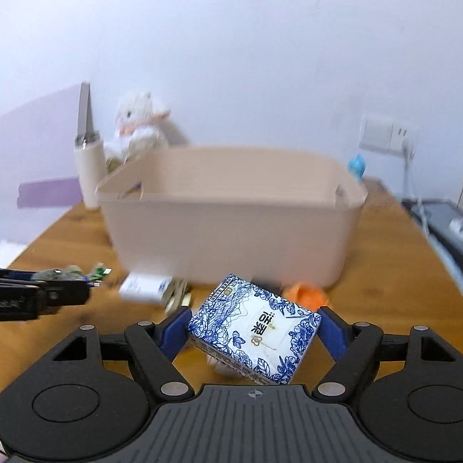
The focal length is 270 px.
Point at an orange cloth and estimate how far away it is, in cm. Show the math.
Position in the image: (308, 294)
Edges: (289, 287), (328, 305)
Size in pixels = √((328 - 289)² + (305 - 287)²) = 43 px
True size ≈ 4.5 cm
Depth = focal length · true size / size in pixels = 270 · 4.5 / 43 = 28.3 cm
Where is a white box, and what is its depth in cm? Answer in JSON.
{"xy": [142, 286], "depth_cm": 28.0}
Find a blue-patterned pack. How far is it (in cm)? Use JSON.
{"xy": [254, 329], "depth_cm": 12.2}
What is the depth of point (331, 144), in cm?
65.5
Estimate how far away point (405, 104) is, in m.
0.559
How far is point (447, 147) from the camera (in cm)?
60.3
